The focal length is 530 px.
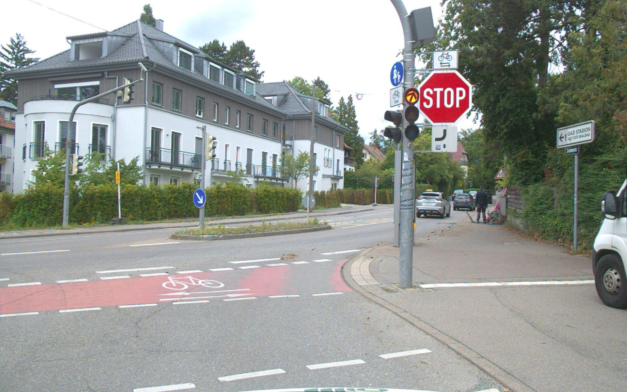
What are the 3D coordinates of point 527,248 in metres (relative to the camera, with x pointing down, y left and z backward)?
(1.42, -5.61, -14.17)

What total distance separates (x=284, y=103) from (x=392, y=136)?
178 ft

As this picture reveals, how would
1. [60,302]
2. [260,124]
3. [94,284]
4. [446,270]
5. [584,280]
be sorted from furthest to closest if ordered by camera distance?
[260,124], [446,270], [584,280], [94,284], [60,302]

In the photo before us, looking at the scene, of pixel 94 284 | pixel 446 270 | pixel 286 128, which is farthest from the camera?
pixel 286 128

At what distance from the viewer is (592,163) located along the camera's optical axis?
1383 centimetres

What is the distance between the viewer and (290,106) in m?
61.3

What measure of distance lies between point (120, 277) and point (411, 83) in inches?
238

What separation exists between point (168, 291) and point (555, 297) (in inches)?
234

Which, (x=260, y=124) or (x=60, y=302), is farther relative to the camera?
(x=260, y=124)

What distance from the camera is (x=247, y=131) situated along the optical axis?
47.8 metres

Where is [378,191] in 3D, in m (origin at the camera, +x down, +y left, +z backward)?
(-0.13, -7.29, -63.65)

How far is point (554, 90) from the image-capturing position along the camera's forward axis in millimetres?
16089

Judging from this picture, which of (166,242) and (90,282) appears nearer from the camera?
(90,282)

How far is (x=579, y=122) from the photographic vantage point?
14138 mm

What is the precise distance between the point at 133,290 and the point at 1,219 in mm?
19063

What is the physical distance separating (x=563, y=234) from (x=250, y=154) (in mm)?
35871

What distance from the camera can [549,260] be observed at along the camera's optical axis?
39.7ft

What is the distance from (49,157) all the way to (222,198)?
33.6 feet

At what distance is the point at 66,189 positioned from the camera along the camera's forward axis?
84.2 feet

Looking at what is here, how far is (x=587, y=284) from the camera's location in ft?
30.0

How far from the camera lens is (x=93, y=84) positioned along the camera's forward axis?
1454 inches

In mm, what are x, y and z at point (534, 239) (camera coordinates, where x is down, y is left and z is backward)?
(1403, -6734, -16485)

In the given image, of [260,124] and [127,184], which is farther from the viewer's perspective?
[260,124]
